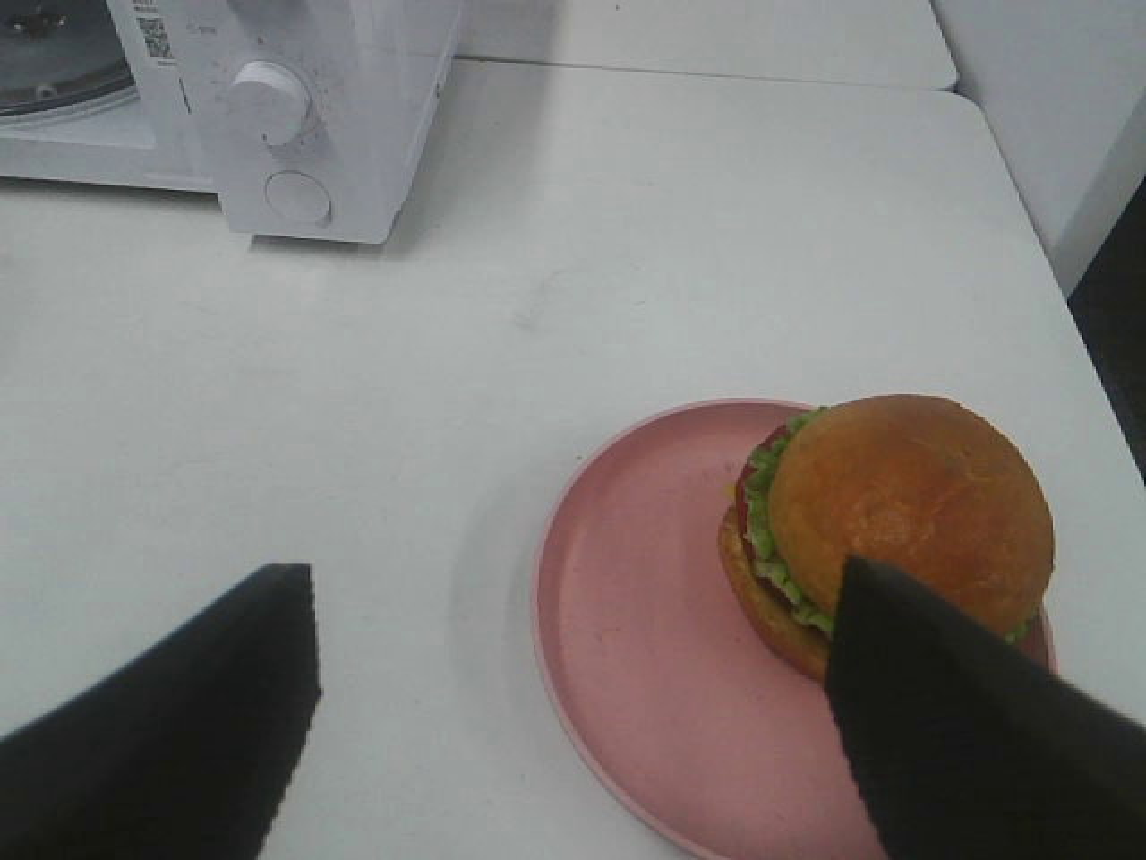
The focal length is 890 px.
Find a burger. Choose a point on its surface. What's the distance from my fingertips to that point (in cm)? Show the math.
Where the fingertips would meet: pixel (574, 627), depth ≈ 12.0 cm
Burger: pixel (889, 516), depth ≈ 30.4 cm
Ahead = object depth - fingertip depth = 30.4 - 12.0 = 18.4 cm
Right of the fingertips ≈ 10.7 cm
Down from the fingertips ≈ 1.0 cm
Straight-line distance = √(ahead² + right² + down²) = √(18.4² + 10.7² + 1.0²) = 21.3 cm
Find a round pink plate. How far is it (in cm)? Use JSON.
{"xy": [645, 627], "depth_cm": 37.9}
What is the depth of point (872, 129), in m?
0.65
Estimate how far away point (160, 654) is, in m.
0.09
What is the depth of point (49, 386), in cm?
46.6
